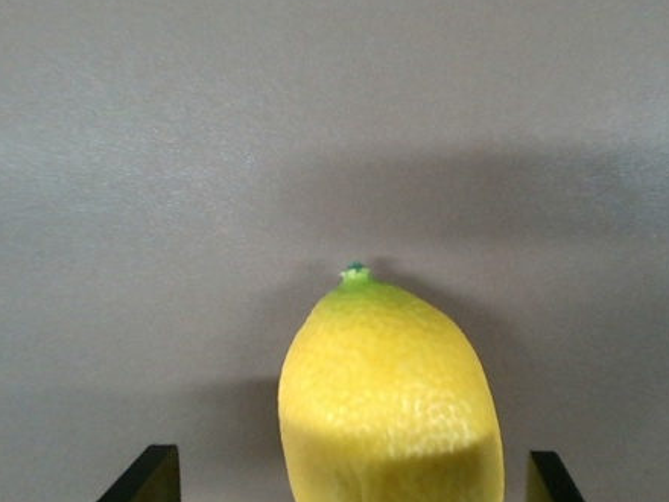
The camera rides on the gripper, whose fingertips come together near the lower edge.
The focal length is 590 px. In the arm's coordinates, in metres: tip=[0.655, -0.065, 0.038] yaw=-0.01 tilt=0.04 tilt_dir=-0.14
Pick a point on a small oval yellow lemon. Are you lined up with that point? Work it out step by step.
Small oval yellow lemon: at (391, 441)
Spot straight below the gripper: (353, 478)
Gap right in the picture ≈ 0.010 m
Gap up in the picture ≈ 0.017 m
Picture right, in the arm's axes = (cos(yaw), sin(yaw)) = (cos(-0.01), sin(-0.01)) = (1.000, -0.010)
Picture up, in the arm's axes = (-sin(yaw), cos(yaw)) = (0.010, 1.000)
Move = gap right × picture right + gap up × picture up = 0.010 × (1.000, -0.010) + 0.017 × (0.010, 1.000) = (0.010, 0.017) m
Target = tip + move = (0.655, -0.065) + (0.010, 0.017) = (0.665, -0.048) m
Distance to move = √(0.010² + 0.017²) = 0.01972 m
Lined up (within 0.02 m)? 0.01972 < 0.02, so yes
